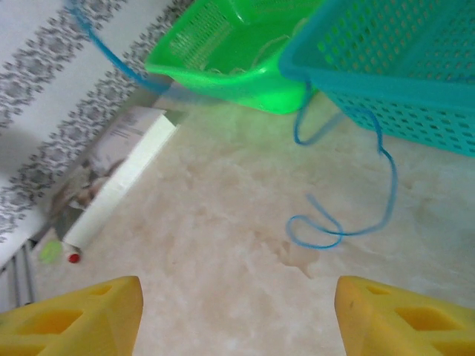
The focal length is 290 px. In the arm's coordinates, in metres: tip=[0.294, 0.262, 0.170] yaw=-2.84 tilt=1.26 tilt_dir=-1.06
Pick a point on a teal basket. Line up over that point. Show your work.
Teal basket: at (393, 58)
Where the gripper would land: below the image
Gap right in the image ~ 0.113 m
Gap up in the image ~ 0.258 m
Image right, in the arm's axes = (cos(yaw), sin(yaw)) = (cos(-2.84), sin(-2.84)) = (-0.955, -0.297)
Image up, in the arm's axes = (-sin(yaw), cos(yaw)) = (0.297, -0.955)
Move = gap right * image right + gap up * image up = 0.113 * (-0.955, -0.297) + 0.258 * (0.297, -0.955) = (-0.031, -0.280) m
New position = tip + move = (0.294, 0.262) + (-0.031, -0.280) = (0.263, -0.018) m
Length of the move = sqrt((-0.031)**2 + (-0.280)**2) = 0.282 m
Lined up to begin with (within 0.02 m)? 0.282 >= 0.02, so no
